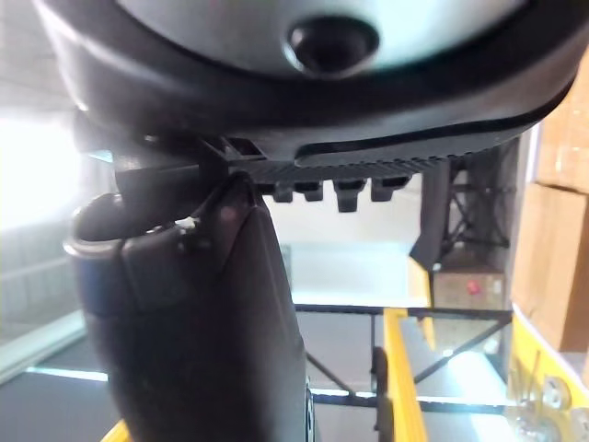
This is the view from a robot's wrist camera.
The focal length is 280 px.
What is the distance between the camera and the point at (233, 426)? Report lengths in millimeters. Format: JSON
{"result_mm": 63}

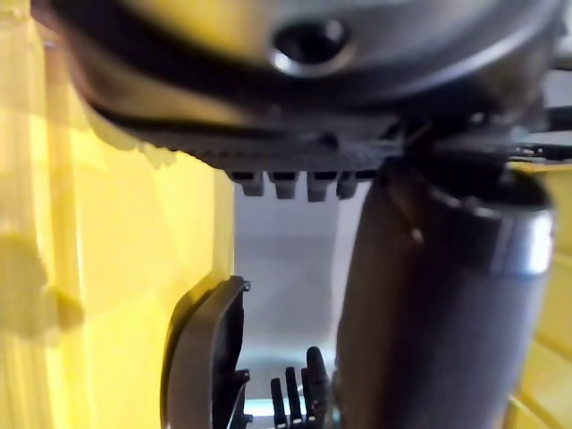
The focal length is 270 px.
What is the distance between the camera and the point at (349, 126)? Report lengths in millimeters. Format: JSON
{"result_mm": 49}

